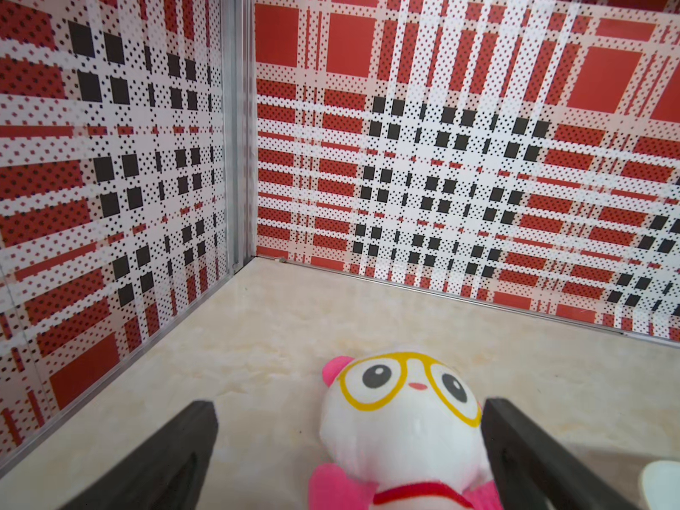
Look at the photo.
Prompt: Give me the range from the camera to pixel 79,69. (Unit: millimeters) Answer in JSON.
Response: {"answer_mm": 246}

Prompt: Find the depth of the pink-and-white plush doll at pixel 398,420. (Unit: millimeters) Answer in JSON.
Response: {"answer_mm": 177}

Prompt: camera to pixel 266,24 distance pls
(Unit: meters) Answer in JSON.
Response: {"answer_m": 0.428}

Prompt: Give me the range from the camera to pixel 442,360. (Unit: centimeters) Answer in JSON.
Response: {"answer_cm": 35.7}

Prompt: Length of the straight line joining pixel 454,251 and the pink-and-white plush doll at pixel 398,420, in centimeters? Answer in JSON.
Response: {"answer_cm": 41.3}

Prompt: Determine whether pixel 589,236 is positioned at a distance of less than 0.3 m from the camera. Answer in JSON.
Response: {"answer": false}

